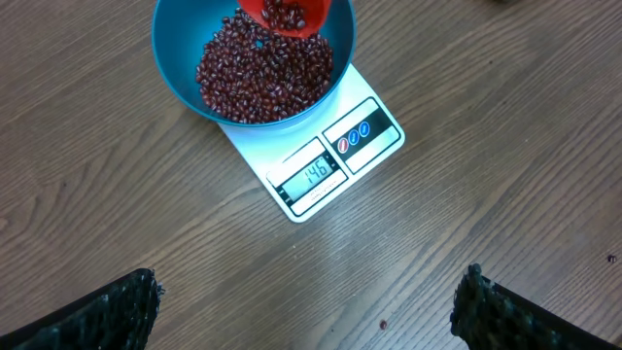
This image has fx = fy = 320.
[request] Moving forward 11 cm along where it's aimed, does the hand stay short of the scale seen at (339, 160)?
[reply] Yes
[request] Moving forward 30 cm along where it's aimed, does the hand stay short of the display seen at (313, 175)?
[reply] No
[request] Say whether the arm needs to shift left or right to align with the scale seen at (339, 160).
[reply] Right
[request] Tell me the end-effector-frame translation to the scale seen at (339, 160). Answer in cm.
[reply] Right: 2.9 cm / down: 6.0 cm / forward: 23.5 cm
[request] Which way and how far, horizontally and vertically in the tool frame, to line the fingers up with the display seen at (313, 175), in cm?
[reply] Right: 0.1 cm / down: 7.3 cm
